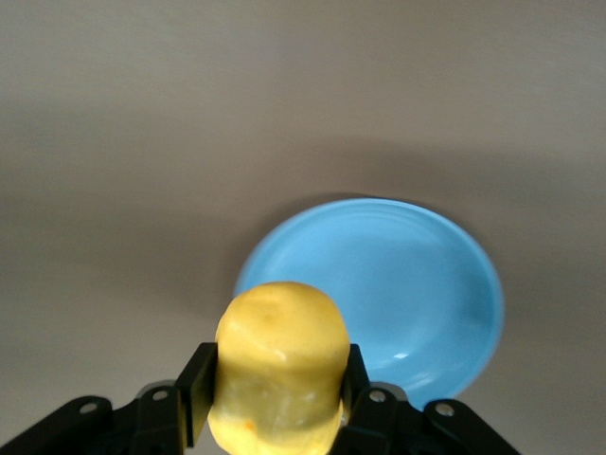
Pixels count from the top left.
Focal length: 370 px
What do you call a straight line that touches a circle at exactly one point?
It is called a tangent.

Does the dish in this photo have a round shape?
Yes, the dish is round.

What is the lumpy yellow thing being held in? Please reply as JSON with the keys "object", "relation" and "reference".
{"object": "lumpy yellow thing", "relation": "in", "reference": "black gripper"}

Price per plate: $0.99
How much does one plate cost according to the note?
One plate costs $0.99.

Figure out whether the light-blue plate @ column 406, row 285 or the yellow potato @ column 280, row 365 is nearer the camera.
The yellow potato is closest.

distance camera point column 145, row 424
Point column 145, row 424 sits about 10.1 cm away.

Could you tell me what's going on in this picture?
A black gripper is holding a smooth, lumpy yellow object near the bottom of the view. Behind it, a light-blue plate rests on a plain greyish-beige surface.

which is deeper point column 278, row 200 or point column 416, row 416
The farther one is point column 278, row 200.

